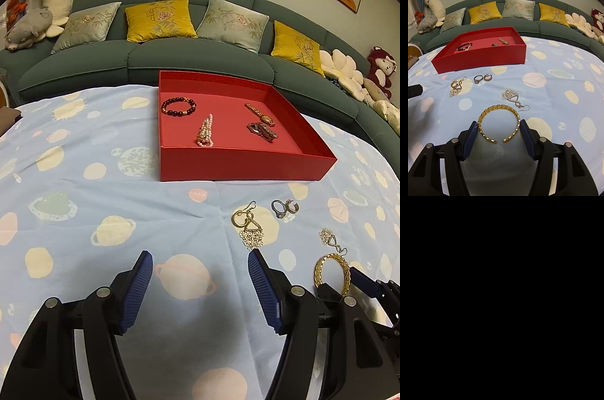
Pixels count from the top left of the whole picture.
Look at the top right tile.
Is it the case that the red tray at (480, 60) is closer to the camera than the silver flower earring at (511, 96)?
No.

How much distance separates the camera from the surface at (566, 153), in millimetres?
53

Estimate how far from the lens the surface at (474, 65) is. In millimetres, please.
203

Measured from the camera, is the surface at (487, 126) farther than the surface at (544, 92)?
No.

Okay, the surface at (450, 37) versus the surface at (550, 56): which one's closer to the camera?
surface at (550, 56)

How distant is the red tray at (480, 60) from the silver flower earring at (511, 96), in millimetres?
114

Quick one: depth of the surface at (433, 133), in millimetres?
114

Length of the straight line joining the surface at (544, 92) and the surface at (433, 133), in millimetres?
209

